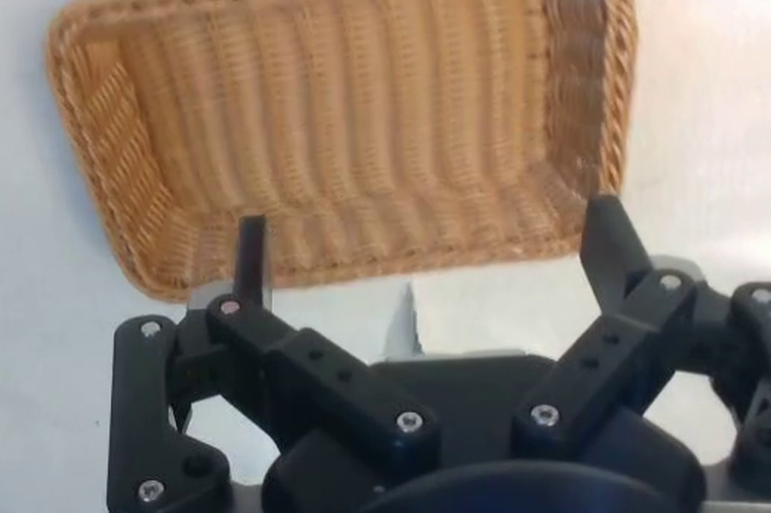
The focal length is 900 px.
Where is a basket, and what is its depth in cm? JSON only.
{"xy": [410, 124], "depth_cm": 54.0}
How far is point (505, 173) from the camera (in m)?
0.562
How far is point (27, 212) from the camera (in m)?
0.597
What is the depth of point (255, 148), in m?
0.548
